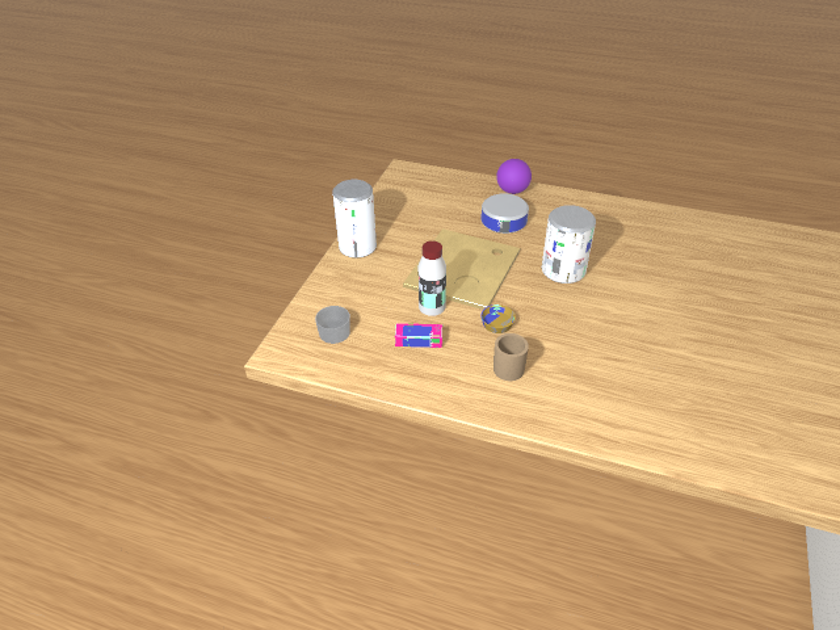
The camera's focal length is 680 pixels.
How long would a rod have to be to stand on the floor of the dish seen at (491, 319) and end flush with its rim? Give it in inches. 0.5
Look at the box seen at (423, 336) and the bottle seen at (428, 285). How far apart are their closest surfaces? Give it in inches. 1.7
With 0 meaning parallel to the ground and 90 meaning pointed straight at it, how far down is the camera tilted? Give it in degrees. 43
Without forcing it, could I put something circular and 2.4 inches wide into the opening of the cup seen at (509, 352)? No
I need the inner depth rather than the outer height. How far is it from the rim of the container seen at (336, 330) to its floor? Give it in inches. 1.1
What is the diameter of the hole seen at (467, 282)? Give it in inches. 1.6
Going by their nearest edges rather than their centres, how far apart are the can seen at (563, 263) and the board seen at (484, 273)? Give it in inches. 1.8
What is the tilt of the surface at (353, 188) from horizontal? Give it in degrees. 0
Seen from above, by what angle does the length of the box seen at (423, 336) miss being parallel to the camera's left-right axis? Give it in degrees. 3
